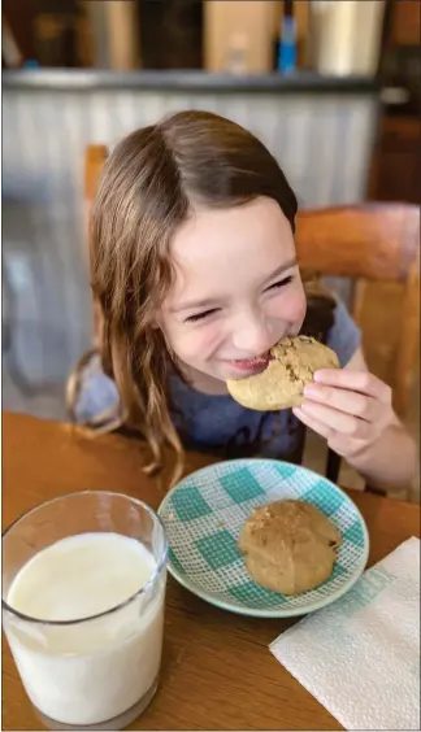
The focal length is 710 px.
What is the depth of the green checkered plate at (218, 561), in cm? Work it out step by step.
Opposite edges: (166, 536), (368, 536)
Actual size: about 12.7 cm
Size in pixels = 368 - 166 = 202 px
Distance = focal length * actual size / size in pixels = 710 * 12.7 / 202 = 44.6 cm
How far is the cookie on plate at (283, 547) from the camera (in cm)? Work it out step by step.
Opposite edges: (238, 543), (340, 543)
Actual size: about 6.0 cm
Size in pixels = 340 - 238 = 102 px
Distance = focal length * actual size / size in pixels = 710 * 6.0 / 102 = 41.8 cm
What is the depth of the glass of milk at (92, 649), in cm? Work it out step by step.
Opposite edges: (83, 491), (83, 727)
Actual size: about 12.1 cm
Size in pixels = 727 - 491 = 236 px
Distance = focal length * actual size / size in pixels = 710 * 12.1 / 236 = 36.4 cm
